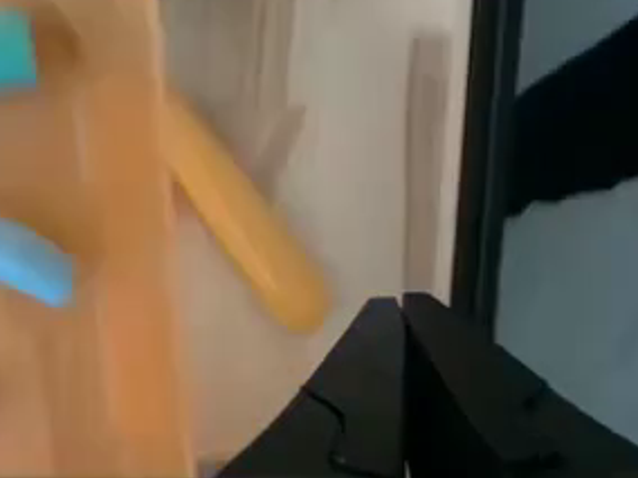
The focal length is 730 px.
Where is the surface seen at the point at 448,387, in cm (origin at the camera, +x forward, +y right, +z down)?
(7.6, 1.3, 1.5)

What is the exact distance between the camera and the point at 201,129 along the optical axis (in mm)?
204

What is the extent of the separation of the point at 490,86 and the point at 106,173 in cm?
13.0

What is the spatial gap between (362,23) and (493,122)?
60mm

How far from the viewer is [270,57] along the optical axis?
210mm

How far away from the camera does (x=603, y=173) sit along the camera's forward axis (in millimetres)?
867

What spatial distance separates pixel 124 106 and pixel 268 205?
0.174 ft

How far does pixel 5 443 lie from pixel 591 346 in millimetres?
1404

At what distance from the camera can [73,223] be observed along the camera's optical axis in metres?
0.19

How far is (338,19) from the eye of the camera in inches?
8.52

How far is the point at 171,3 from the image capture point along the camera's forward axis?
0.20 m

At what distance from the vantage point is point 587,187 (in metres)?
0.92

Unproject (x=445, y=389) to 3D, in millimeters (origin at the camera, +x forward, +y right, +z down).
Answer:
(76, 13, 15)

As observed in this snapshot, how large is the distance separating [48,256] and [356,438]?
135 millimetres

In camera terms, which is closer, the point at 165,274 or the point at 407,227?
the point at 165,274

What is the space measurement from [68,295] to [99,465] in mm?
59

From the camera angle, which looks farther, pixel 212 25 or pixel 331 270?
pixel 331 270

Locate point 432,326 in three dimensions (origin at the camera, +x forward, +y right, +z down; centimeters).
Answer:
(9.3, 1.4, 1.1)

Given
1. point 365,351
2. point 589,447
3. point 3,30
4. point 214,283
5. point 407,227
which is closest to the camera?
point 589,447

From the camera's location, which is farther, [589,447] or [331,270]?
[331,270]

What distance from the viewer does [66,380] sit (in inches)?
8.07

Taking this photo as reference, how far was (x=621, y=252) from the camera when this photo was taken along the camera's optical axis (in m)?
1.43

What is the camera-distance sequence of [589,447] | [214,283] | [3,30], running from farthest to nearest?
[214,283]
[3,30]
[589,447]
